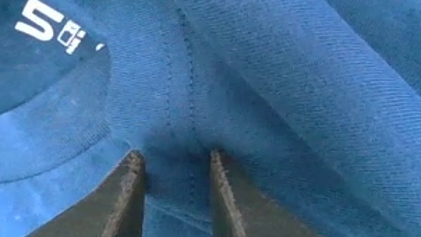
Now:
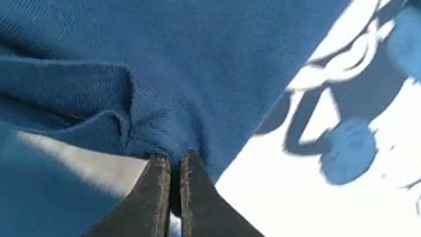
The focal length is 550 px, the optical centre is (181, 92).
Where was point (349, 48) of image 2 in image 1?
out of view
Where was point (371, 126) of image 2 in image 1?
out of view
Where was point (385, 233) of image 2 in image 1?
out of view
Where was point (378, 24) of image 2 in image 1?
out of view
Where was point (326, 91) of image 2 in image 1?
out of view
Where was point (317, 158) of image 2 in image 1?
out of view
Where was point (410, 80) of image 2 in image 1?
out of view
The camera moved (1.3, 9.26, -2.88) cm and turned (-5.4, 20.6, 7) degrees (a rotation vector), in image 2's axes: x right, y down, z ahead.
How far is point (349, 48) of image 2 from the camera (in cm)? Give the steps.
Match in image 1: out of view, so can't triangulate
Depth ≈ 18.5 cm
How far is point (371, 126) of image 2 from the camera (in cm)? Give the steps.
Match in image 1: out of view, so can't triangulate
Depth ≈ 18.9 cm
